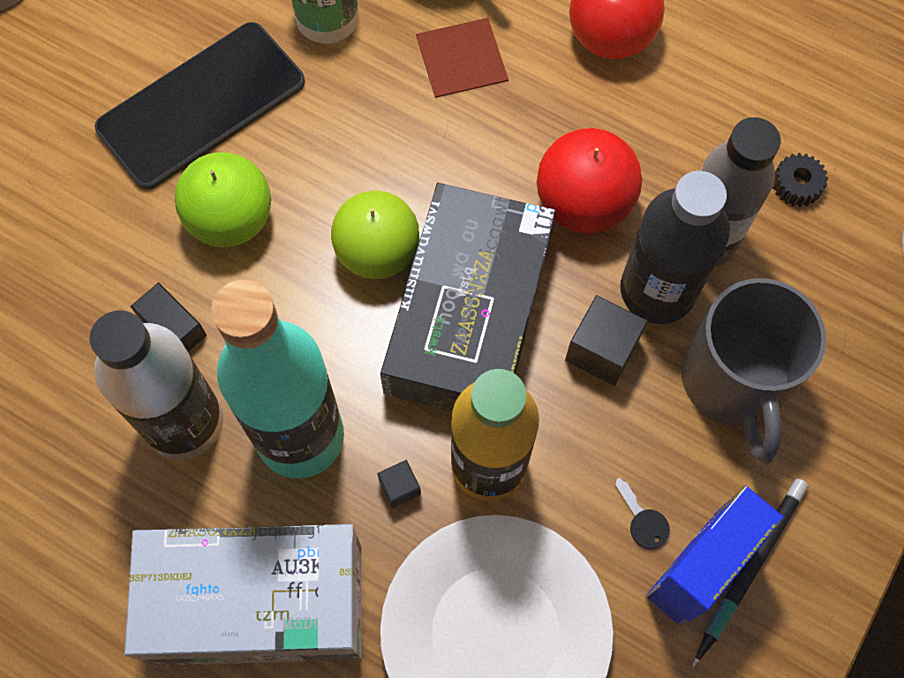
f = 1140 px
[INFO] the box near [714, 557] camera distance: 66 cm
[INFO] the key near [644, 520] depth estimate: 75 cm
[INFO] more distant of the cube near [399, 484] / the bottle near [275, 383]: the cube
[INFO] the spot at [522, 289] distance from viewpoint: 76 cm
[INFO] the spot at [607, 659] distance from viewpoint: 70 cm
